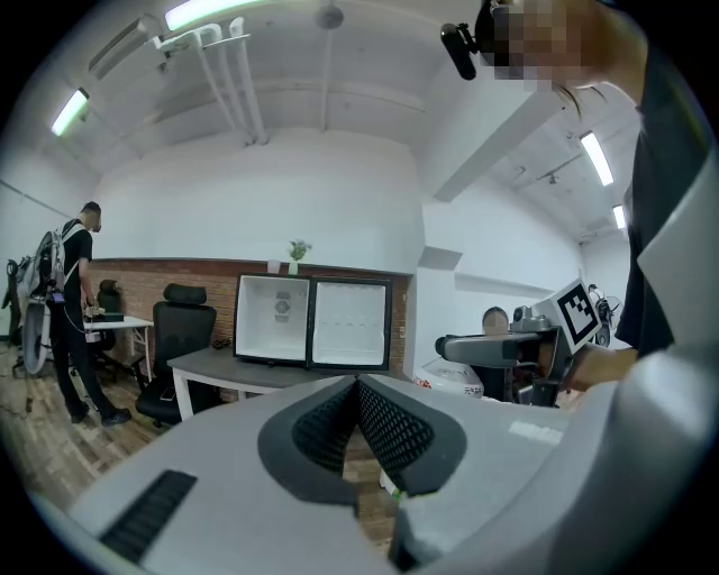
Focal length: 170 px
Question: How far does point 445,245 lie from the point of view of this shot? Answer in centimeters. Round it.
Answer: That's 137 centimeters.

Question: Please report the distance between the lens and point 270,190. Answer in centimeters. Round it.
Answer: 138 centimeters, roughly.

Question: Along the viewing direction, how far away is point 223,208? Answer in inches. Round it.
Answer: Around 51 inches.

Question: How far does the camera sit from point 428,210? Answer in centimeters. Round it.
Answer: 138 centimeters.

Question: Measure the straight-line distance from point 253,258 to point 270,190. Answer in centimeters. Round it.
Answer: About 69 centimeters, straight-line.

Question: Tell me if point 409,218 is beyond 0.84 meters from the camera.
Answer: Yes.

